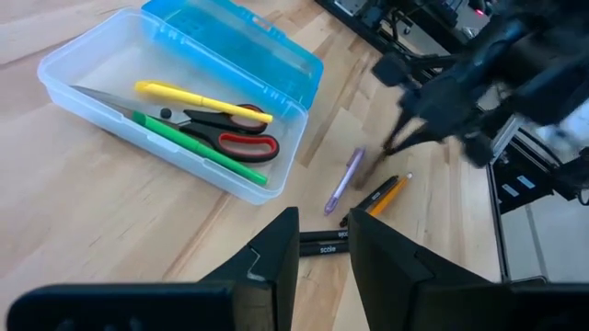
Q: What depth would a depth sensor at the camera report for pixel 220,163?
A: Approximately 27.9 centimeters.
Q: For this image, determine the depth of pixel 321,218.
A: The depth is 32.5 centimeters.
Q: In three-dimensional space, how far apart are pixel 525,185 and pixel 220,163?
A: They're about 76.7 centimeters apart.
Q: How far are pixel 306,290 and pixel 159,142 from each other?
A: 18.1 centimeters or so.
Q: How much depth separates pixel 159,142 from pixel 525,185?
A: 47.5 centimeters behind.
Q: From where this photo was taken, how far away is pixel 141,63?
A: The camera is 32.0 centimeters from pixel 141,63.
